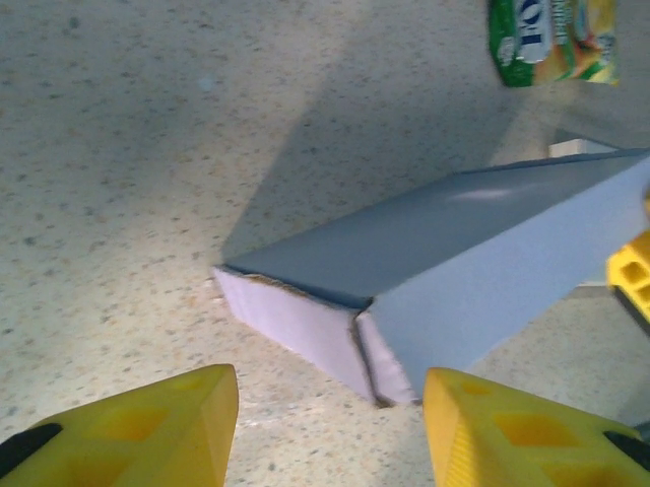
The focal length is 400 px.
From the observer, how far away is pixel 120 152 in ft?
0.64

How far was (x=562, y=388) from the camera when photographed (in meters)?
0.38

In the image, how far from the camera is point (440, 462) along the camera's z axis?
0.08m

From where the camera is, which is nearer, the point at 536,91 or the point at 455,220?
the point at 455,220

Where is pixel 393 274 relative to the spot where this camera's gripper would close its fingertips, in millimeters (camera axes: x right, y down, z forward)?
(20, -24, 32)

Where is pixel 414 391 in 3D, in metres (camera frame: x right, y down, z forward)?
(0.026, 0.043, 0.115)

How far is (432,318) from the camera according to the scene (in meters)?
0.12

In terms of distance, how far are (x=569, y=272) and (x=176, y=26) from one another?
0.738 feet

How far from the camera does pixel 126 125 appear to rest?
0.20 metres

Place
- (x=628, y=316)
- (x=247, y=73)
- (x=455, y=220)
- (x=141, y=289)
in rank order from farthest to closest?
1. (x=628, y=316)
2. (x=247, y=73)
3. (x=141, y=289)
4. (x=455, y=220)

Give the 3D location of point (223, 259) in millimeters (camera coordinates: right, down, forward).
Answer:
(-56, 9, 220)

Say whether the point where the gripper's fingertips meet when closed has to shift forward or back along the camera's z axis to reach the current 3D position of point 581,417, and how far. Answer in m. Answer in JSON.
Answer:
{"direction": "back", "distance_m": 0.027}

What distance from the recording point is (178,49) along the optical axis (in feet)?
0.69

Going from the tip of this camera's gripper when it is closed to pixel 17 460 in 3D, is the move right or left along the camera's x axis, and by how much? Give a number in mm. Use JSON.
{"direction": "left", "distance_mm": 45}

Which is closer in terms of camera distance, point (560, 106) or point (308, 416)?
point (308, 416)

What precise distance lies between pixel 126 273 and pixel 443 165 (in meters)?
0.23

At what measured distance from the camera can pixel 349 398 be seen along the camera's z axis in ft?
0.85

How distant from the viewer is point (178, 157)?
209mm

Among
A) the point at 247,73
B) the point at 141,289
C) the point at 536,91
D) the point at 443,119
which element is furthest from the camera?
the point at 536,91

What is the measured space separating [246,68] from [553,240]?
0.18 meters

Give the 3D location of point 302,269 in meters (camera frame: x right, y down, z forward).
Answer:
(-0.009, 0.011, 0.161)

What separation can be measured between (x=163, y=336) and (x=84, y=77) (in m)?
0.13

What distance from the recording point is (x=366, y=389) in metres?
0.12

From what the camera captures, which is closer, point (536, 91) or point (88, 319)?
point (88, 319)

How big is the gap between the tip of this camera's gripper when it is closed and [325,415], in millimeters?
174

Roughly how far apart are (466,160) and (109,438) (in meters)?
0.31

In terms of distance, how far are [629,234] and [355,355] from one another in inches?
6.23
